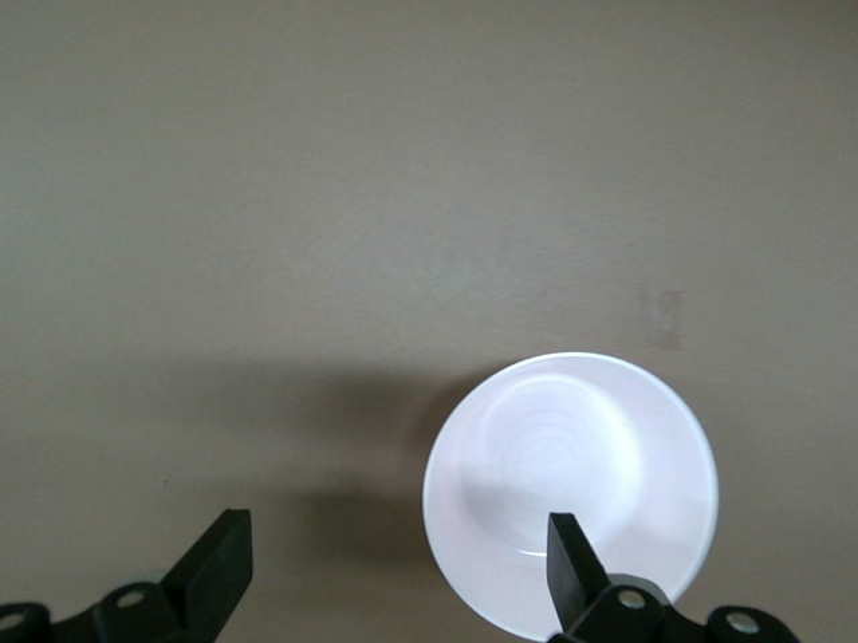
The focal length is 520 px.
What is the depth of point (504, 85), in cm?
24.6
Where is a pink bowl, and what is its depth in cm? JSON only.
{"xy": [570, 462], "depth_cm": 25.0}
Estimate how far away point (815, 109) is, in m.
0.25
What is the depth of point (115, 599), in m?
0.10
